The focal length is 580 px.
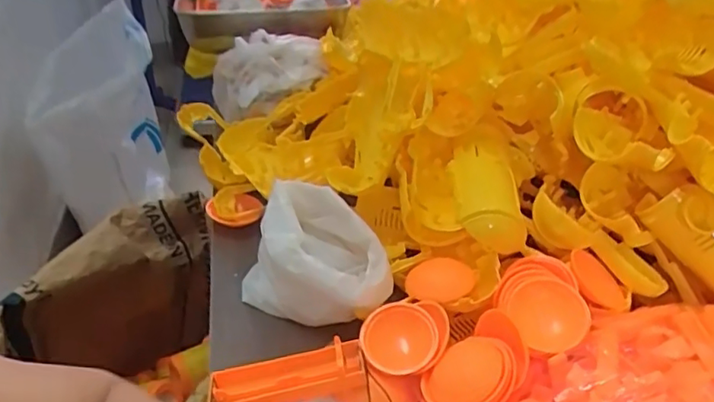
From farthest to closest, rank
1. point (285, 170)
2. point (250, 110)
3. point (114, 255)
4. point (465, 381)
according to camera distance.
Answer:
point (114, 255), point (250, 110), point (285, 170), point (465, 381)

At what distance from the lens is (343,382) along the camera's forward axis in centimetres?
40.3

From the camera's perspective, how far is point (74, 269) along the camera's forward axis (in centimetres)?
69.8

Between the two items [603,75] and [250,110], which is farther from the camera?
[250,110]

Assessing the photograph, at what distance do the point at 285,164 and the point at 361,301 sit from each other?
18.2 centimetres

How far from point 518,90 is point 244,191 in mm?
287

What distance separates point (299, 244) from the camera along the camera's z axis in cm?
45.4

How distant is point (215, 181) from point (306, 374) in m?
0.260

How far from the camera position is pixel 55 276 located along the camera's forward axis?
2.198 ft

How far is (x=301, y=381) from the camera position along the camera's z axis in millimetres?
409

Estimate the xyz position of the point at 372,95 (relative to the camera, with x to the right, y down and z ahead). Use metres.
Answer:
(0.015, -0.104, 0.571)

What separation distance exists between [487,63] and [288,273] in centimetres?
25.2

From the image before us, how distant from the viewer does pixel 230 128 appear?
0.642 meters

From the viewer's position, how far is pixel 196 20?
2.940 ft

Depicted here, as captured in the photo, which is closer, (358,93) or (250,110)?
(358,93)

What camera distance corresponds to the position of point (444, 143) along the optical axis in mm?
524

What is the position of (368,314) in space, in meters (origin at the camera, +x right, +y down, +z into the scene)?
(0.008, 0.086, 0.439)

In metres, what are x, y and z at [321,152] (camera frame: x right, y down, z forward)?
(-0.034, -0.047, 0.562)

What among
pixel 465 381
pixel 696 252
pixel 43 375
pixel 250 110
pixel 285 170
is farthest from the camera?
pixel 250 110

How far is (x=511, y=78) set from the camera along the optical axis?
0.470 metres

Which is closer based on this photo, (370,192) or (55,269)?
(370,192)

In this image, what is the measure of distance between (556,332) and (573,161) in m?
0.183

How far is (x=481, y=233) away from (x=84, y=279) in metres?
0.492
